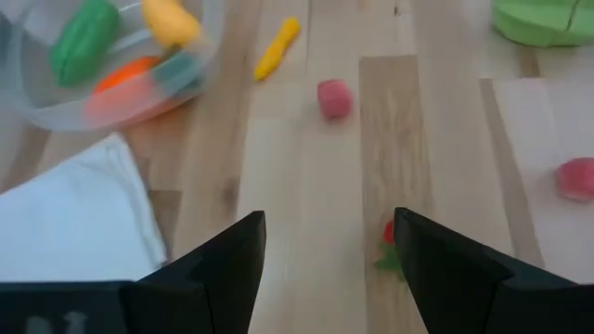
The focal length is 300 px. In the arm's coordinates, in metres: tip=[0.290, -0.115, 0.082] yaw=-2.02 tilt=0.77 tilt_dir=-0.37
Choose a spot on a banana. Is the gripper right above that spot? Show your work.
Banana: at (174, 27)
Spot straight below the gripper: (327, 259)
Offset right in the picture ≈ -0.116 m
Offset up in the picture ≈ 0.176 m
Picture right, in the arm's axes = (cos(yaw), sin(yaw)) = (cos(-2.02), sin(-2.02)) = (-0.434, -0.901)
Picture up, in the arm's axes = (-sin(yaw), cos(yaw)) = (0.901, -0.434)
Move = offset right * picture right + offset up * picture up = -0.116 * (-0.434, -0.901) + 0.176 * (0.901, -0.434) = (0.209, 0.028) m
Goal = tip + move = (0.290, -0.115) + (0.209, 0.028) = (0.499, -0.087) m
Length of the move = sqrt(0.209^2 + 0.028^2) = 0.211 m
Lined up (within 0.02 m)? 0.211 >= 0.02, so no
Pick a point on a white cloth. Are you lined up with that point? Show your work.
White cloth: at (81, 236)
Spot straight below the gripper: (327, 259)
Offset right in the picture ≈ -0.177 m
Offset up in the picture ≈ 0.018 m
Picture right, in the arm's axes = (cos(yaw), sin(yaw)) = (cos(-2.02), sin(-2.02)) = (-0.434, -0.901)
Picture up, in the arm's axes = (-sin(yaw), cos(yaw)) = (0.901, -0.434)
Move = offset right * picture right + offset up * picture up = -0.177 * (-0.434, -0.901) + 0.018 * (0.901, -0.434) = (0.093, 0.152) m
Goal = tip + move = (0.290, -0.115) + (0.093, 0.152) = (0.383, 0.037) m
Length of the move = sqrt(0.093^2 + 0.152^2) = 0.178 m
Lined up (within 0.02 m)? 0.178 >= 0.02, so no
